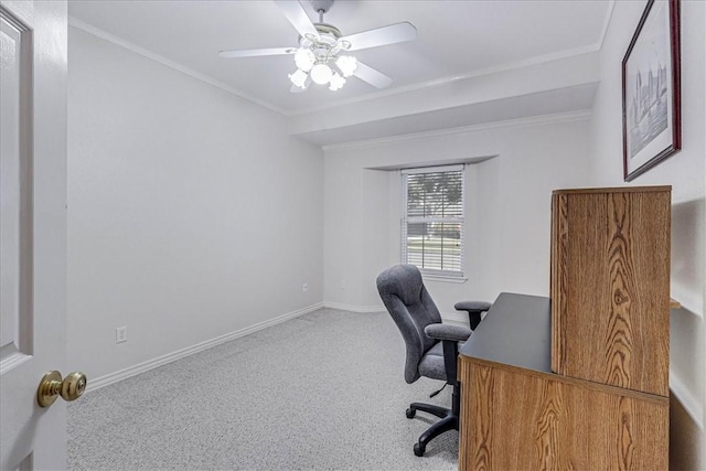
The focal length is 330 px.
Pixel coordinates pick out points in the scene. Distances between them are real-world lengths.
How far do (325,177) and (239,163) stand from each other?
1527 millimetres

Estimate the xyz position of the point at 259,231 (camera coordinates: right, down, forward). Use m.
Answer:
(-1.07, -0.05, 3.80)

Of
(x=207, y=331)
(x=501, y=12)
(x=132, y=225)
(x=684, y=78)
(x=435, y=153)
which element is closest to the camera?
(x=684, y=78)

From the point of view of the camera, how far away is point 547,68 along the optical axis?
9.11 ft

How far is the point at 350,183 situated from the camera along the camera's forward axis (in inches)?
183

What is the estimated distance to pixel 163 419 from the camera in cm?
205

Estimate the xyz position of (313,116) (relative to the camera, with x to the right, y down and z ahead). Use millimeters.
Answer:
(-472, -1436, 4000)

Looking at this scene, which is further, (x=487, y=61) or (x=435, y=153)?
(x=435, y=153)

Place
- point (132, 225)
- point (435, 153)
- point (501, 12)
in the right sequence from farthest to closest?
point (435, 153) → point (132, 225) → point (501, 12)

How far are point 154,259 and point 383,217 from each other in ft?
9.46

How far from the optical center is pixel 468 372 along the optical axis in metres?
1.09

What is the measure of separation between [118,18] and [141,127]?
0.74 m

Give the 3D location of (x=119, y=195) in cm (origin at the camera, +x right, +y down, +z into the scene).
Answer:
(-179, -30, 254)

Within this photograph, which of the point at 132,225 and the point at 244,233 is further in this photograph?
the point at 244,233

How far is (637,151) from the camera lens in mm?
1484

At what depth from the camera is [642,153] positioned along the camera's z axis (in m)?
1.40

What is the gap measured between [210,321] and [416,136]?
10.4 ft

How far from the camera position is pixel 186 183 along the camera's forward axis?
3033 millimetres

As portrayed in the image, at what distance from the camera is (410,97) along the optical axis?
3389 millimetres

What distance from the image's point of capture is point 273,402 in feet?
7.41

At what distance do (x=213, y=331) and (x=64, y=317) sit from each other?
2819mm

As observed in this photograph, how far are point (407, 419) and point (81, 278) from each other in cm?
242

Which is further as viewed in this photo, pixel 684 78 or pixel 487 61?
pixel 487 61
